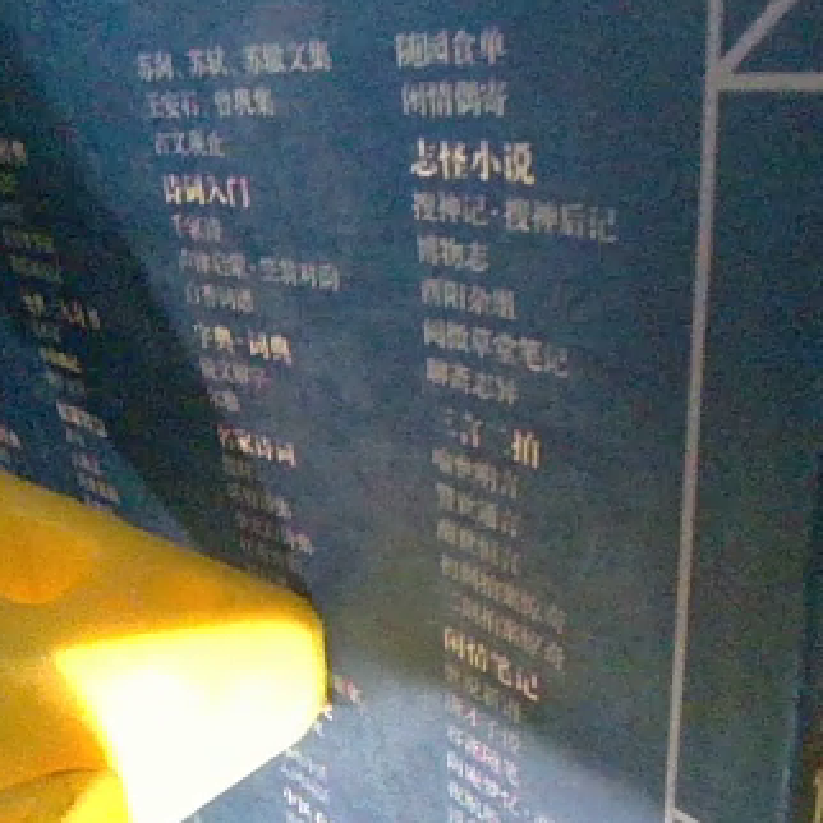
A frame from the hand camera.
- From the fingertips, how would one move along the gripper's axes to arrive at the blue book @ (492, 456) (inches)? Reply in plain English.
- Head 0.1 inches to the right, 1.6 inches up and 0.2 inches back.
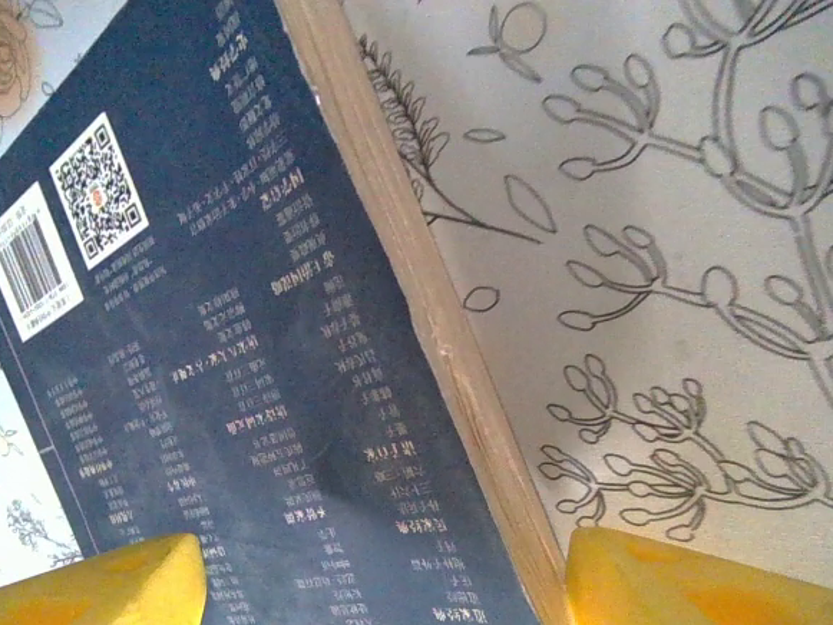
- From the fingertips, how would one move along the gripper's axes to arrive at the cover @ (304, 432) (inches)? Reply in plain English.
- Head 0.6 inches to the left, 0.5 inches up and 0.7 inches forward.
